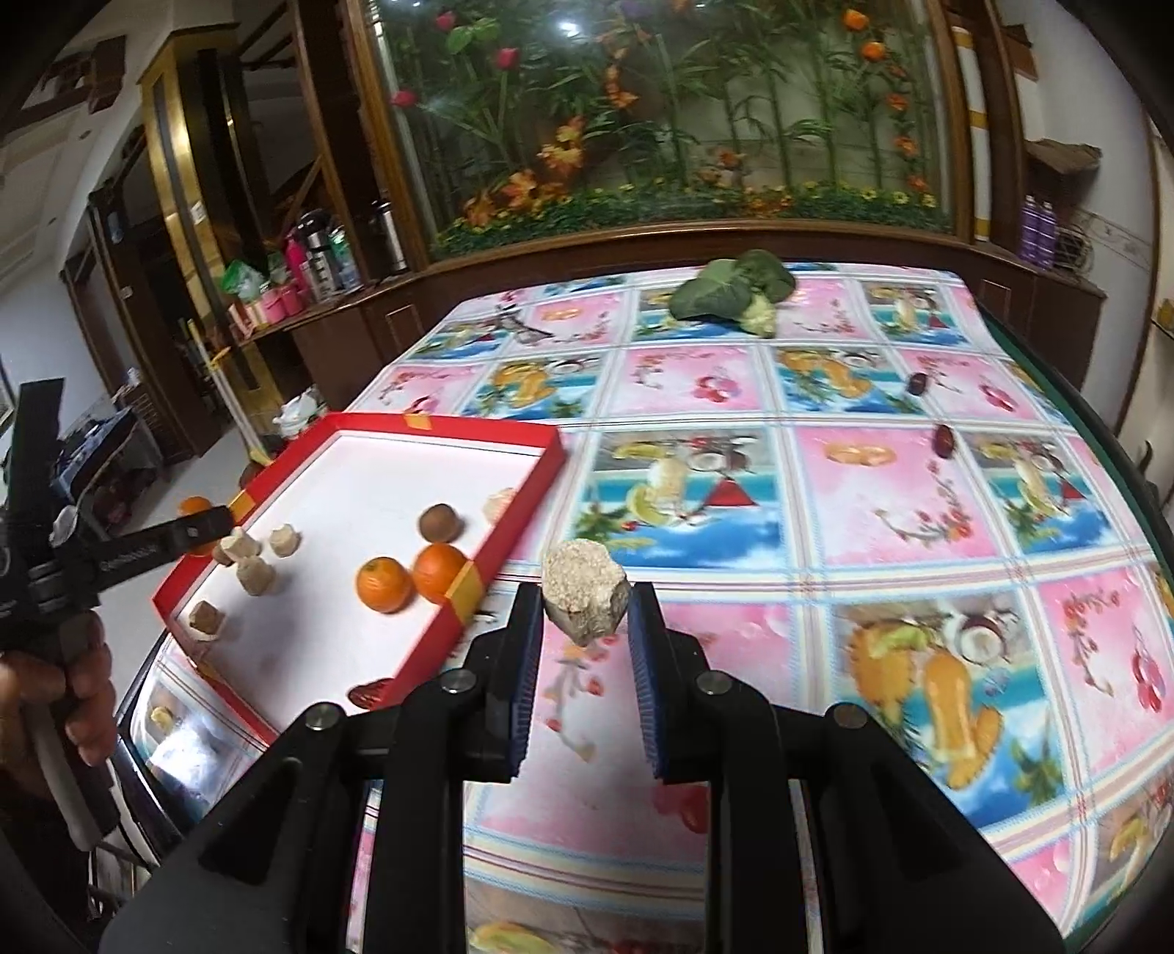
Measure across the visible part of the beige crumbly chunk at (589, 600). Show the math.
Actual size ~ 2.9 cm
Edges: (562, 541), (606, 637)
Size in pixels = sqrt((606 - 562)**2 + (637 - 541)**2) = 106 px
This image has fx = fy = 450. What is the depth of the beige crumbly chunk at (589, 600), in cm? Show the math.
Distance from the camera = focal length * actual size / size in pixels = 450 * 2.9 / 106 = 12.3 cm
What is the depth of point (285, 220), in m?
1.434
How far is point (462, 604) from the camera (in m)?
0.212
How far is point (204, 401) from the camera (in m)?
2.544
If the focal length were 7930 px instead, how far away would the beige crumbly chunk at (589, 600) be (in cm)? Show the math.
Distance from the camera = focal length * actual size / size in pixels = 7930 * 2.9 / 106 = 217.0 cm
